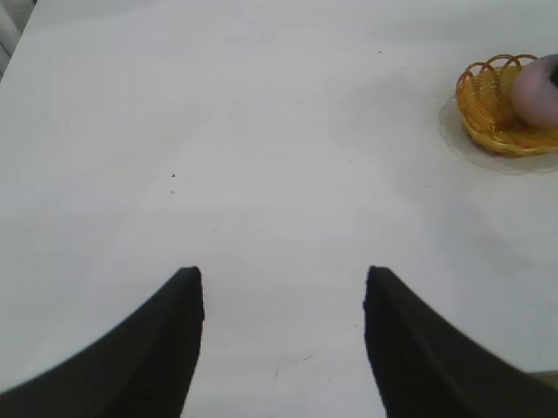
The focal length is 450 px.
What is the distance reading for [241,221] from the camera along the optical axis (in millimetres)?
398

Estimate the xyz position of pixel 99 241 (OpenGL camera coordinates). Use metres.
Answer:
(-0.157, -0.038, -0.384)

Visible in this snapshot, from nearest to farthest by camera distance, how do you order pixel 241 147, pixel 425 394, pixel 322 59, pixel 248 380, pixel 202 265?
pixel 425 394 → pixel 248 380 → pixel 202 265 → pixel 241 147 → pixel 322 59

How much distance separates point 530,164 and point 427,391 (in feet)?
1.398

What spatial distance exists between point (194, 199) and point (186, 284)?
12.21 inches

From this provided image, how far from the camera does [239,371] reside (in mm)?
326

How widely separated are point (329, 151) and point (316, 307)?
0.532ft

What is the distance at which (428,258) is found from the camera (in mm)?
380

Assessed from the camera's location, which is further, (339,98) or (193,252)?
(339,98)

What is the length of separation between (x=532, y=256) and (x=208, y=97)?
1.139 ft

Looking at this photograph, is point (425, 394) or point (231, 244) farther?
point (231, 244)

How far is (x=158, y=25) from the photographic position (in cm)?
55.9

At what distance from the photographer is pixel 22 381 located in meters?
0.319

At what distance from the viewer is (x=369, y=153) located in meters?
0.446

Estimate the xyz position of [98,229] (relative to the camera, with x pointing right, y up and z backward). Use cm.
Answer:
(-16.0, -2.8, -39.1)

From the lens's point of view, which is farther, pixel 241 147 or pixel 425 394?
pixel 241 147

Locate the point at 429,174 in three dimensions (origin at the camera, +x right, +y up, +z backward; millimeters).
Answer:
(138, 22, -432)

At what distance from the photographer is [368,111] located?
0.479 metres

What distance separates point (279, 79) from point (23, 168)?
274 millimetres

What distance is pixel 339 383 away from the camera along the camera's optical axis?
0.323m

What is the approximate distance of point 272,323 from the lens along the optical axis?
0.346 metres

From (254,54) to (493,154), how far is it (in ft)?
0.937

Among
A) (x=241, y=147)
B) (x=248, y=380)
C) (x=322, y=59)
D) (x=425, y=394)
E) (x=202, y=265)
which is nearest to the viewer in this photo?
(x=425, y=394)
